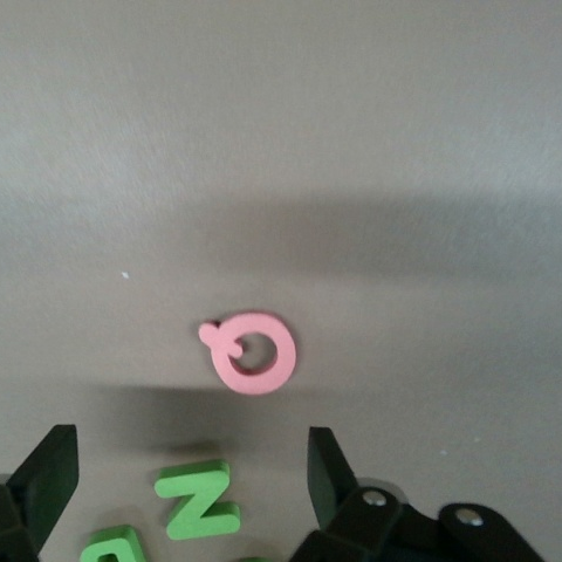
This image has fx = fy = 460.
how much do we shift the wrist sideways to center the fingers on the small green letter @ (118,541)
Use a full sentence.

Relative to the jaws, the side-to-side position of the small green letter @ (118,541) is 34 millimeters to the left.

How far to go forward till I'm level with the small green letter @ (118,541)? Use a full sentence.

Looking down the gripper's axis, the fingertips are behind the small green letter @ (118,541) by 26 millimeters.

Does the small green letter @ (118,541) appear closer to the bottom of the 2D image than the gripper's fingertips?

Yes.

